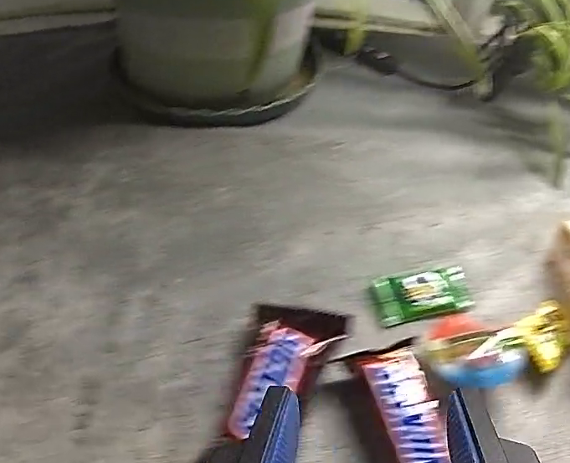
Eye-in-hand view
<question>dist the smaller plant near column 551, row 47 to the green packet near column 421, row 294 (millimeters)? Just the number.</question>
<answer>196</answer>
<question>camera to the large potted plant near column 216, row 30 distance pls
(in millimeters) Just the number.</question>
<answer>271</answer>
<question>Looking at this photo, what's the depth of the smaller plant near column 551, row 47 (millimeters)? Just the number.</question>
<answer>292</answer>
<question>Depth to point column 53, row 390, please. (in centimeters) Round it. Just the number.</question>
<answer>19</answer>
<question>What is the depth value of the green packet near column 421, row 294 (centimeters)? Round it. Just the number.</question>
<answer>24</answer>
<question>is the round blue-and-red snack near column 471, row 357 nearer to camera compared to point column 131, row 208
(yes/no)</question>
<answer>yes</answer>
